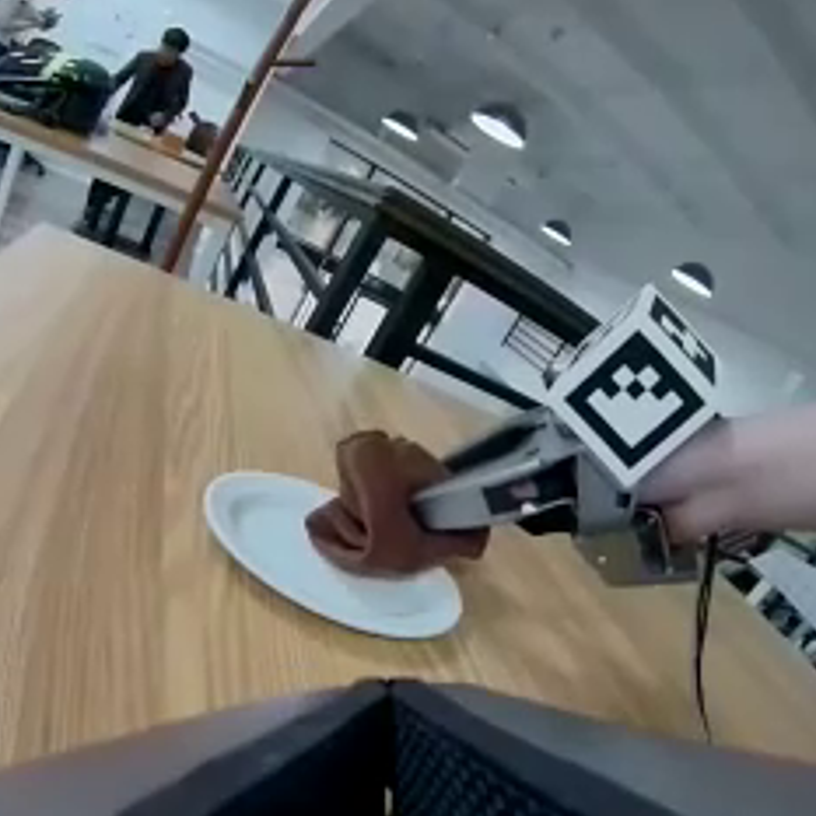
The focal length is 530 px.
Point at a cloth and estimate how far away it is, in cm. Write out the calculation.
Position in the image: (383, 506)
Opposite edges: (379, 576), (428, 452)
Span in pixels = √((428 - 379)² + (576 - 452)²) = 133 px
True span ≈ 8.7 cm
Depth = focal length · true span / span in pixels = 530 · 8.7 / 133 = 34.7 cm
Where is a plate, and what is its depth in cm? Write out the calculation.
Position in the image: (306, 565)
Opposite edges: (211, 480), (435, 636)
Span in pixels = √((435 - 211)² + (636 - 480)²) = 273 px
True span ≈ 16.6 cm
Depth = focal length · true span / span in pixels = 530 · 16.6 / 273 = 32.2 cm
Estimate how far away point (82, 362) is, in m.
0.372
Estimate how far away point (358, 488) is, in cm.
31.8
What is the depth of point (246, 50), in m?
4.396
